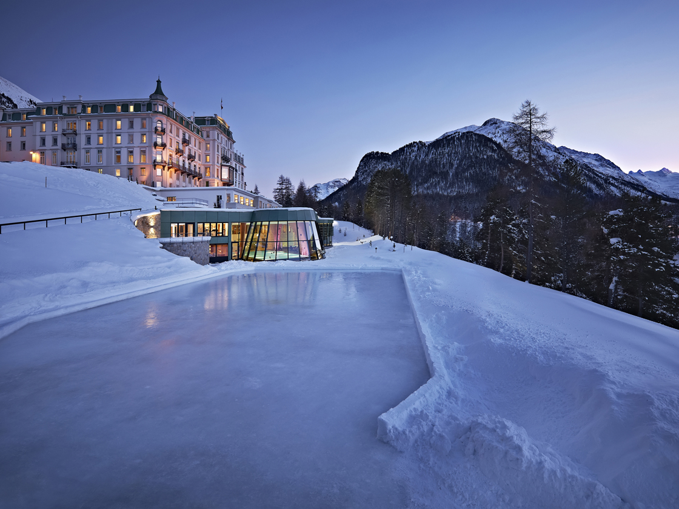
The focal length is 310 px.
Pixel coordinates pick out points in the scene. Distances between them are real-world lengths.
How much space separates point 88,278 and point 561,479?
17944 millimetres

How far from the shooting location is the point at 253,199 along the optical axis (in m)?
46.3

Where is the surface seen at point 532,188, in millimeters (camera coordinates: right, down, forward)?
(12128, -4161, 19690)

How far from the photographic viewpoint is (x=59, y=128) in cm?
4285

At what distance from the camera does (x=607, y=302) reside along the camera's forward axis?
26406mm

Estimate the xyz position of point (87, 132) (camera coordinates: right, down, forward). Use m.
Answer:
(-34.34, -16.63, 42.72)

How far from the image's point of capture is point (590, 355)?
5.84 m

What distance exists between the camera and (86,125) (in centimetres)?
4266

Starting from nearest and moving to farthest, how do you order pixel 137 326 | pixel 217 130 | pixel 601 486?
pixel 601 486
pixel 137 326
pixel 217 130

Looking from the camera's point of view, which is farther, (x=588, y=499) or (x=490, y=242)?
(x=490, y=242)

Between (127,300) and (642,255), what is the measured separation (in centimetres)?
3215

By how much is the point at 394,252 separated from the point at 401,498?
29352 mm

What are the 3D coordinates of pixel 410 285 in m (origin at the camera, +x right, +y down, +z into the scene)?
(3.73, 1.62, 16.55)

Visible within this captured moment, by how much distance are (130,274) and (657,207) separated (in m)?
35.9

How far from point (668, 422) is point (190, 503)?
535cm

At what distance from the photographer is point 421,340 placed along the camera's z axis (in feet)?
28.7

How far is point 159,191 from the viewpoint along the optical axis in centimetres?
4075

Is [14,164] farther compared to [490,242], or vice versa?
[490,242]

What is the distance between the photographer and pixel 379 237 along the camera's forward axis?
57.6 m

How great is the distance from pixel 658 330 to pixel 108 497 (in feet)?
36.1

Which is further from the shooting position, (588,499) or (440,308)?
(440,308)

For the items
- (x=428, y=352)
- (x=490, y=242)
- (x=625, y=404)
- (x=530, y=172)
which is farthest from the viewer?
(x=490, y=242)

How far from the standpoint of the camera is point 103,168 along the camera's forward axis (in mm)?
42721
